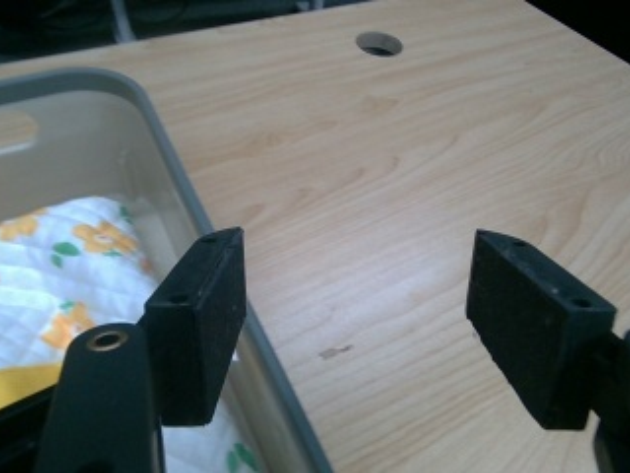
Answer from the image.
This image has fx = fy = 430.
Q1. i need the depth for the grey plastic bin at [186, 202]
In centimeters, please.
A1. 17.8 cm

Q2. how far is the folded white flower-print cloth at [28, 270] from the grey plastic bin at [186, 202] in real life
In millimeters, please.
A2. 95 mm

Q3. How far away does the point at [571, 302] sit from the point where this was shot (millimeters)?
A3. 71 mm

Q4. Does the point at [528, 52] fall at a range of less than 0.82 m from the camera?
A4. yes

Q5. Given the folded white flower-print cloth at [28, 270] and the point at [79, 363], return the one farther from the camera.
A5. the folded white flower-print cloth at [28, 270]

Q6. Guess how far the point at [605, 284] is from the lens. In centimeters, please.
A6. 28.0 cm

